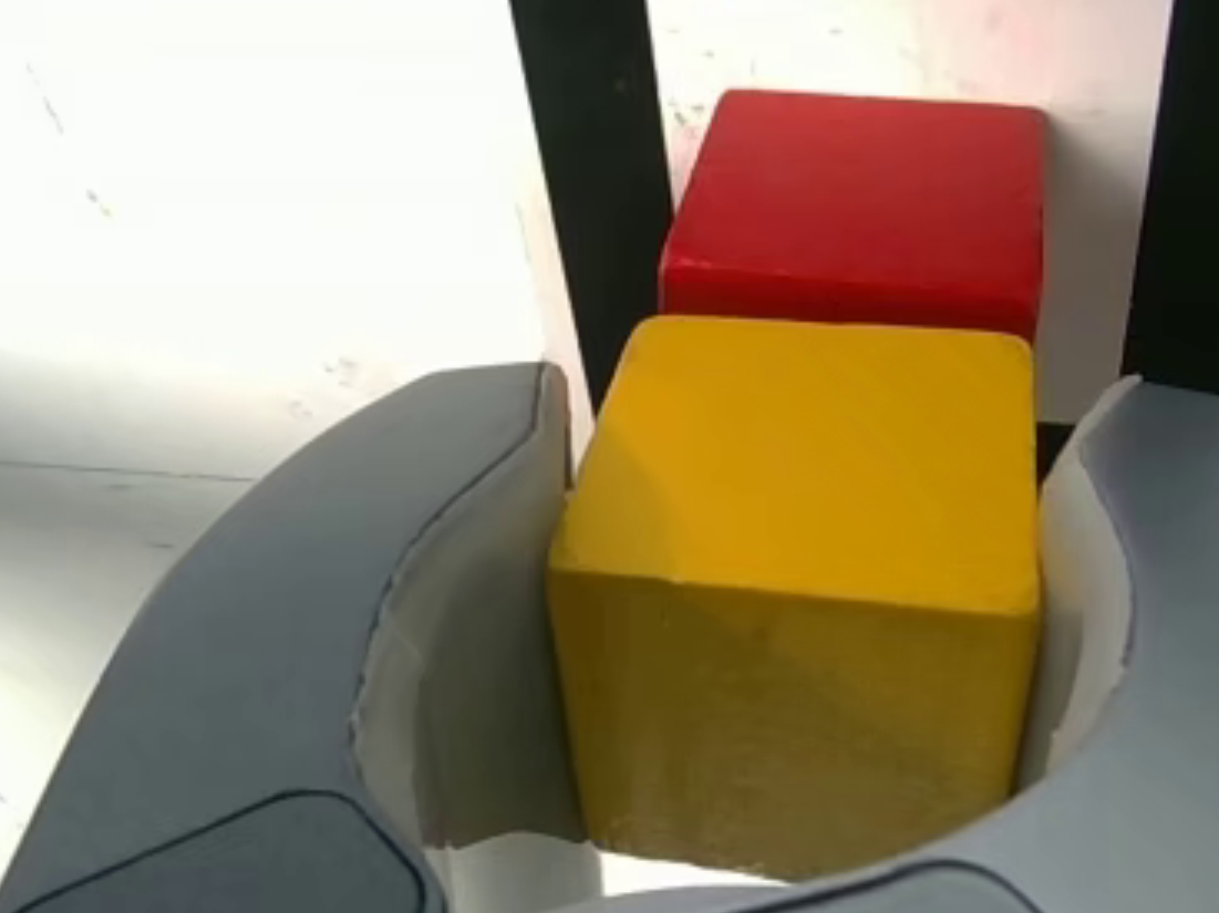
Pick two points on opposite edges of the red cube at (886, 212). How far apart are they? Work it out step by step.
Physical size: about 4.0 cm
Opposite edges: (683, 198), (1047, 224)
Size in pixels = sqrt((1047 - 683)^2 + (224 - 198)^2) = 365 px
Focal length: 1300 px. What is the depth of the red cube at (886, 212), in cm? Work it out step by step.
Depth = focal length * physical size / size in pixels = 1300 * 4.0 / 365 = 14.2 cm
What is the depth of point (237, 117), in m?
0.190
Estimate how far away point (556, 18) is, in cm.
16.6
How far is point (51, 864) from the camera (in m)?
0.073
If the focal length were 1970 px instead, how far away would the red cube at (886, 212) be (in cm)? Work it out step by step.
Depth = focal length * physical size / size in pixels = 1970 * 4.0 / 365 = 21.6 cm
